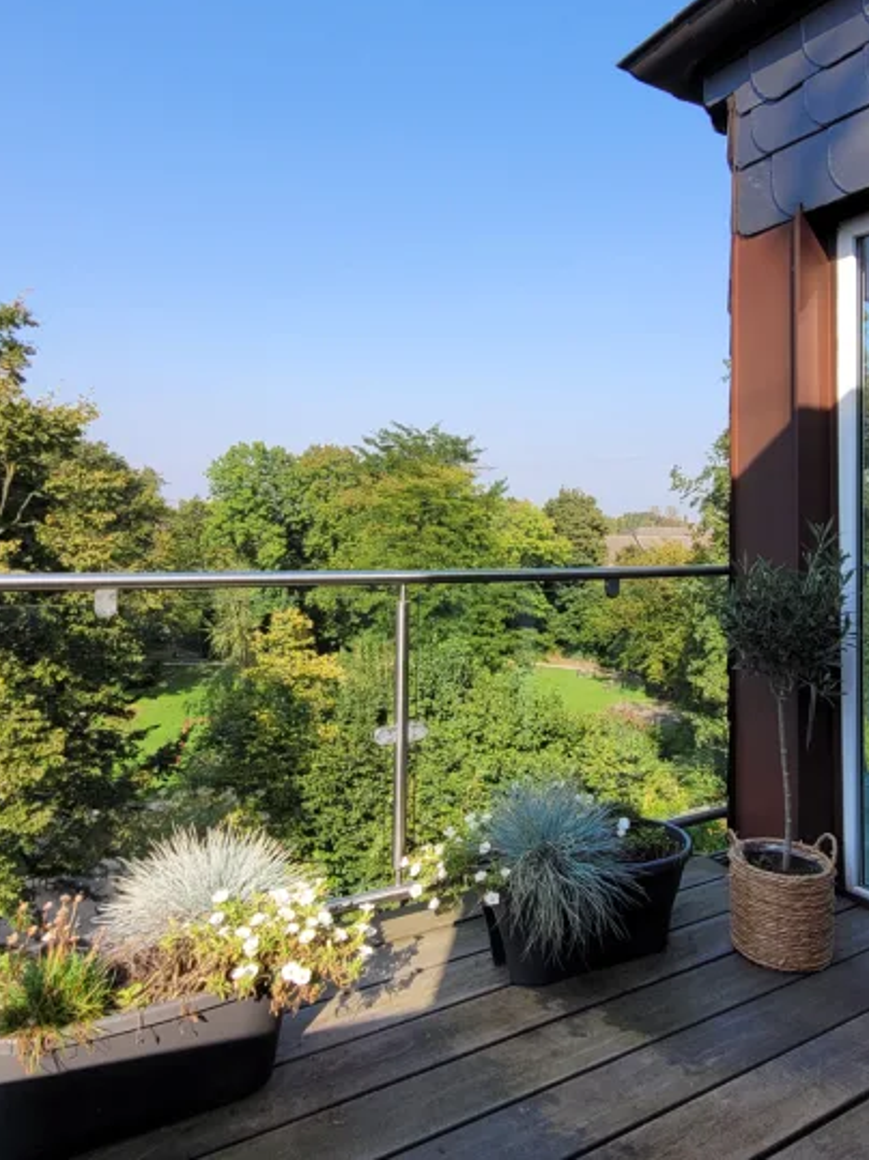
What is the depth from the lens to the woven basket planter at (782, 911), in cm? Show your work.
Edges: (781, 839), (782, 972)
Physical span parallel to the image plane ~ 33.3 cm
Span in the image = sqrt((782 - 781)**2 + (972 - 839)**2) = 133 px
Focal length ~ 800 px
Distance = focal length * physical span / span in the image = 800 * 33.3 / 133 = 200.3 cm
